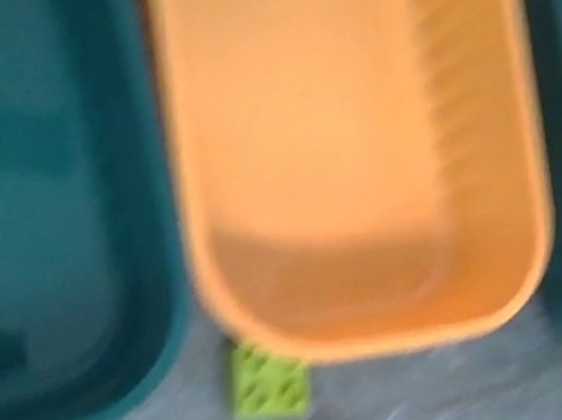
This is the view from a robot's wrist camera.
how much further back is point (382, 413) compared to point (130, 77)
(Unit: centimeters)
Answer:
About 7.9 cm.
From the camera, how far is point (490, 202), in centimeters?
Answer:
About 33.7 cm.
How far back from the lens is point (150, 390), in centimeters?
Answer:
About 23.8 cm.
For this image, determine the depth of point (91, 151). (Unit: centimeters)
Answer:
About 30.7 cm.
Could you estimate how far point (446, 400) is from the camera, in centimeters?
Answer:
About 35.3 cm.
